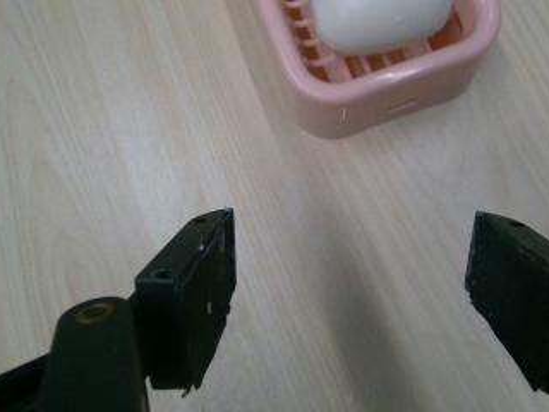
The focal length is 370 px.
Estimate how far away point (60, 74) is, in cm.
17.5
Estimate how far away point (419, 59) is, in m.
0.136
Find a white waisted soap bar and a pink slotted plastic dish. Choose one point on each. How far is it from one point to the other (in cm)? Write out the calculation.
White waisted soap bar: at (362, 26), depth ~ 13.0 cm
Pink slotted plastic dish: at (352, 91), depth ~ 13.5 cm
Difference in the image plane ~ 2.2 cm
Depth difference = 13.5 - 13.0 = 0.5 cm
Total distance = sqrt(difference in the image plane**2 + depth difference**2) = sqrt(2.2**2 + 0.5**2) = 2.3 cm
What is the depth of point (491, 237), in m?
0.088
